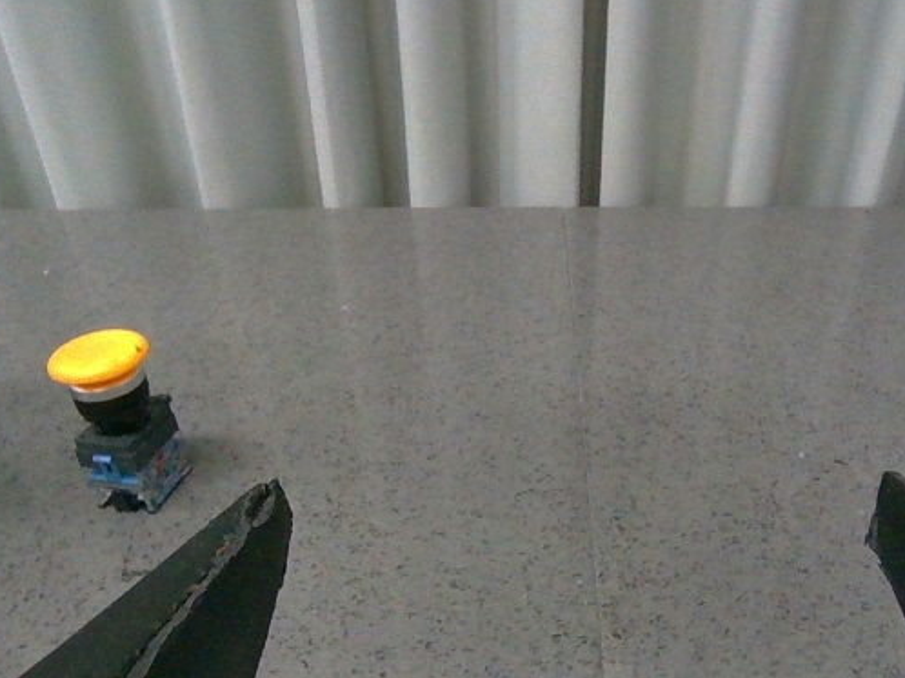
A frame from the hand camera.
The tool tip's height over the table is 0.164 metres.
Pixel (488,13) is 0.161 metres above the table.
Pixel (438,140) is 0.057 metres above the table.
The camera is 0.235 metres above the table.
